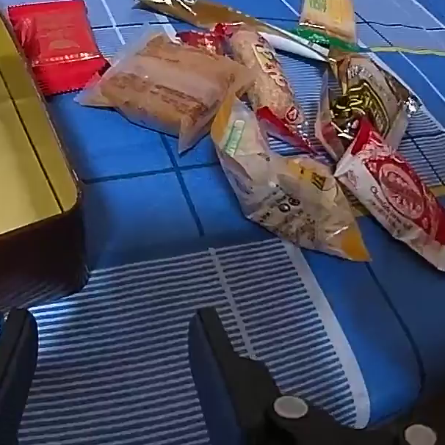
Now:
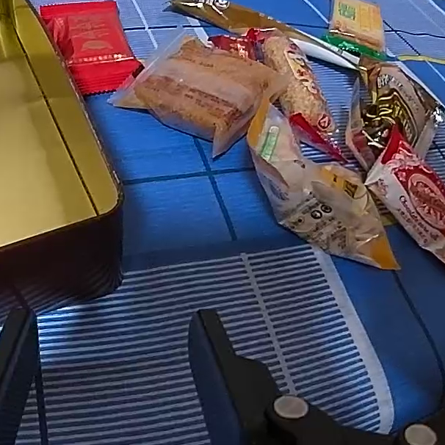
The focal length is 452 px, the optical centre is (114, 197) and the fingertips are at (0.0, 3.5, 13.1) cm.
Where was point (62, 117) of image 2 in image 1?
[28, 117]
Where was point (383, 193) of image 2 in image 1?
[353, 184]
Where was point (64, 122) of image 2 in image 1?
[30, 123]
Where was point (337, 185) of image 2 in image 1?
[304, 178]
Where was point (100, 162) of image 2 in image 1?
[60, 161]
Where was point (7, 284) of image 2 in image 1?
out of view
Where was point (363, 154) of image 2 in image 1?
[332, 146]
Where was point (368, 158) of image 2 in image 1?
[338, 150]
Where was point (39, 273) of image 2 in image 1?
[5, 273]
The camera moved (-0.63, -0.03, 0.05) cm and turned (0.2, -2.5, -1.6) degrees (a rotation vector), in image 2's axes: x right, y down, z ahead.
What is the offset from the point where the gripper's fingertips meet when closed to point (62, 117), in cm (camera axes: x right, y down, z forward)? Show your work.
Match in image 1: (28, 117)
Lens distortion: too large to triangulate
Depth by eye ~ 24.0 cm
Right of the camera ~ -2.8 cm
Down from the camera ~ -4.4 cm
Offset = (right, down, depth) - fingertips = (-2.8, -4.4, 24.0) - (0.0, 3.5, 13.1) = (-2.8, -7.9, 10.9) cm
Is that point where the fingertips would close? no
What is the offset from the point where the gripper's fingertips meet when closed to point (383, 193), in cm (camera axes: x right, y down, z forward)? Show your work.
Match in image 1: (353, 184)
Lens distortion: too large to triangulate
Depth by eye ~ 20.0 cm
Right of the camera ~ 13.7 cm
Down from the camera ~ -0.2 cm
Offset = (right, down, depth) - fingertips = (13.7, -0.2, 20.0) - (0.0, 3.5, 13.1) = (13.7, -3.7, 6.9) cm
Is that point where the fingertips would close? no
